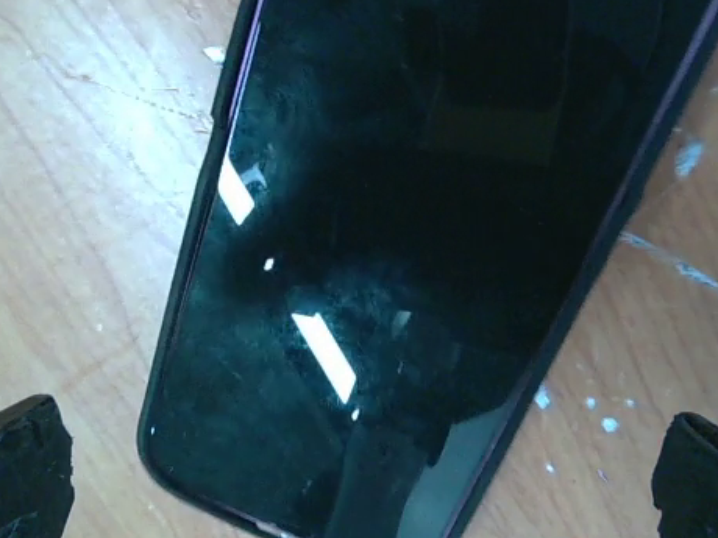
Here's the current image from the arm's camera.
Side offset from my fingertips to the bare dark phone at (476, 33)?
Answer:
1.8 centimeters right
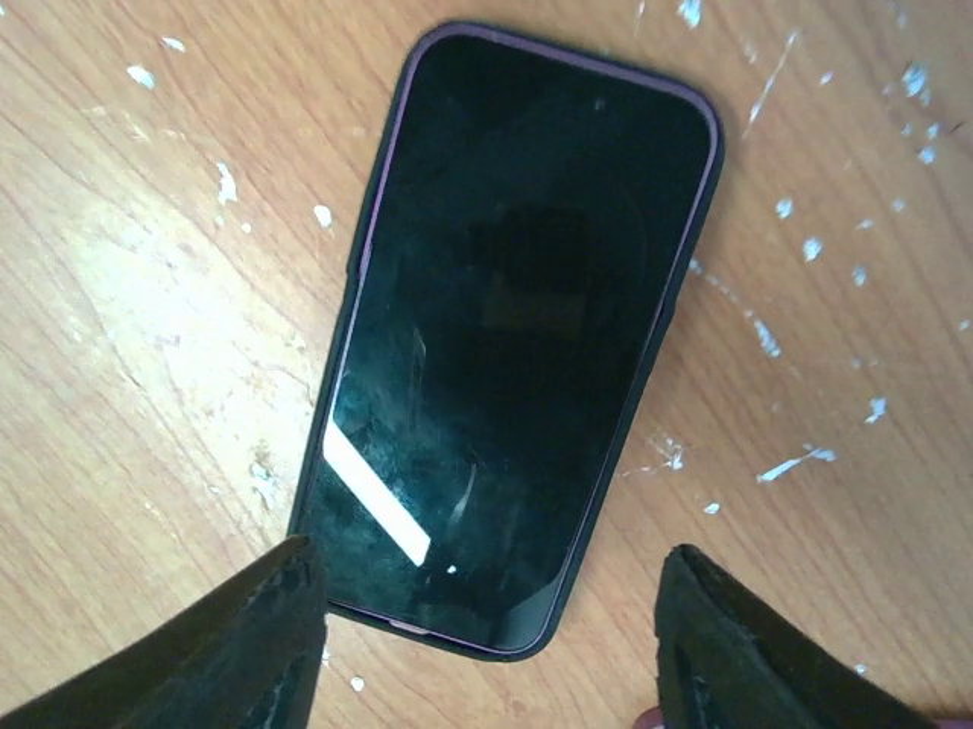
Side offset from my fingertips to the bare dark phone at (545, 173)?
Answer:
1.1 centimeters right
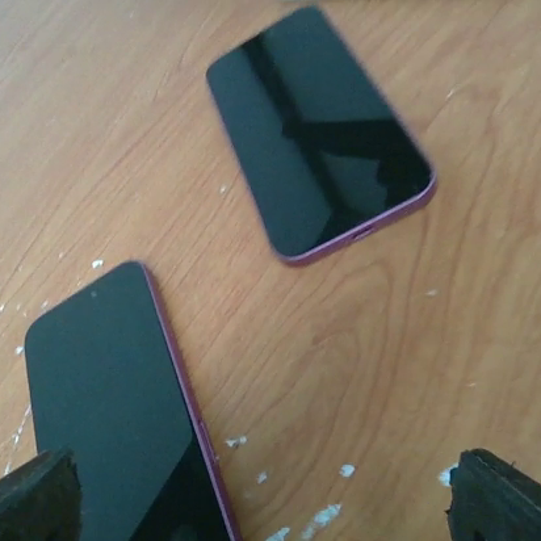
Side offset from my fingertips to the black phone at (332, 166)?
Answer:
2.9 centimeters right
